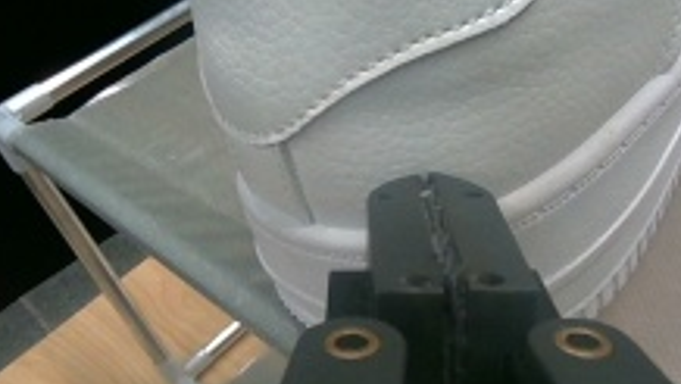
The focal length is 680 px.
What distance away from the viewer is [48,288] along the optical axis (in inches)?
52.71

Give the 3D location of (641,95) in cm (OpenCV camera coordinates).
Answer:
(6.1, -2.0, 13.4)

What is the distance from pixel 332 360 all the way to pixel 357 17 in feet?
0.190

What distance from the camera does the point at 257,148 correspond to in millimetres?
121

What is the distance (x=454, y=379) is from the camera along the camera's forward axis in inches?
3.14

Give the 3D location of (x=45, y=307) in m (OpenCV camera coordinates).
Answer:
(-0.574, 0.226, 1.345)

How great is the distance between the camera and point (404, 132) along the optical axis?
9.5 cm

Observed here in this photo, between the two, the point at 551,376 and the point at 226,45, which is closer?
the point at 551,376

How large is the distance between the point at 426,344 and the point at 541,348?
1.5cm

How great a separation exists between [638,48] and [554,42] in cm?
2.4

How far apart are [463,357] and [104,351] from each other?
39.5 cm

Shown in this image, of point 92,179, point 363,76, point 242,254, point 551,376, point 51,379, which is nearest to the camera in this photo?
point 551,376

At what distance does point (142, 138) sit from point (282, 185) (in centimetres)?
14.7

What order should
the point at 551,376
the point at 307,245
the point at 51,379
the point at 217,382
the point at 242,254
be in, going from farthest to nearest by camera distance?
the point at 51,379
the point at 217,382
the point at 242,254
the point at 307,245
the point at 551,376

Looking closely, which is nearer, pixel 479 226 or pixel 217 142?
pixel 479 226

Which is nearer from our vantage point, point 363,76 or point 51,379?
point 363,76

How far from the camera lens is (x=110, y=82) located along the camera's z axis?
1.057ft

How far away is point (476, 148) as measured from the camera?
101mm

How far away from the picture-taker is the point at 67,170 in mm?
229

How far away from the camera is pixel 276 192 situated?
0.351 ft

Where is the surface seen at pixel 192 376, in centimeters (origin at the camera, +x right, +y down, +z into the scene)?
(-8.3, 10.4, 38.7)

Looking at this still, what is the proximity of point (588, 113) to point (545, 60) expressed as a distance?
18 millimetres

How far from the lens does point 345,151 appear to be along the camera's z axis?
9.7 cm
